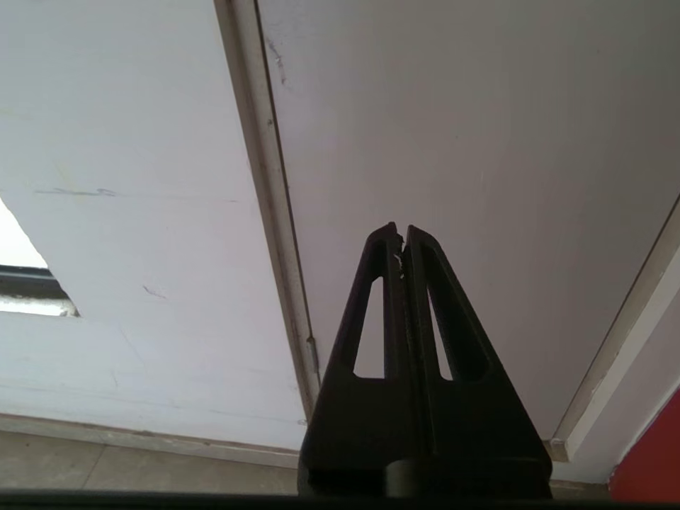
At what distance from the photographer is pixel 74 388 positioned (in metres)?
1.106

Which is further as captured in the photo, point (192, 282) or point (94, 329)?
point (94, 329)

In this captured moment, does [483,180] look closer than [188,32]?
No

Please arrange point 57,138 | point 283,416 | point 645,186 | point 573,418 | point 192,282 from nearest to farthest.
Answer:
point 645,186
point 57,138
point 192,282
point 573,418
point 283,416

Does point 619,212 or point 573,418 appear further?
point 573,418

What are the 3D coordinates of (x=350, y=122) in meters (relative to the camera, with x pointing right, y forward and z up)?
(0.015, 0.562, 0.161)

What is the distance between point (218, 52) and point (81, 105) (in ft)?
0.657

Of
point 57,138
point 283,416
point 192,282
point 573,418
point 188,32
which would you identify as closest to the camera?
point 188,32

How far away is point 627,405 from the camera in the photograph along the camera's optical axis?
788mm

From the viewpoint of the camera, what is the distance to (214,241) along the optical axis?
69.2 centimetres

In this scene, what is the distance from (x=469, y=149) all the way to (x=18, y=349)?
3.354 ft

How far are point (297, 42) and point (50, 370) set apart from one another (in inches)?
37.49

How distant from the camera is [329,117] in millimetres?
563

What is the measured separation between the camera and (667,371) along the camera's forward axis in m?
0.708

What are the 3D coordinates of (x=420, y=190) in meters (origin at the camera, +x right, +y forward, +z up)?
(0.109, 0.608, 0.086)

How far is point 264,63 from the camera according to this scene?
53.4cm

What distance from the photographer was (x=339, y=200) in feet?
2.107

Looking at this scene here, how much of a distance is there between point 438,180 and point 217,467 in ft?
3.244

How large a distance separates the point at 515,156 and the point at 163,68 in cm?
41.8

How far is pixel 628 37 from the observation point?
1.467 feet

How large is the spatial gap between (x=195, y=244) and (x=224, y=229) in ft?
0.201

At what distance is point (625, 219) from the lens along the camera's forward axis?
58.3cm

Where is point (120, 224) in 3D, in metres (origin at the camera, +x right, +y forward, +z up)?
(-0.323, 0.700, 0.044)
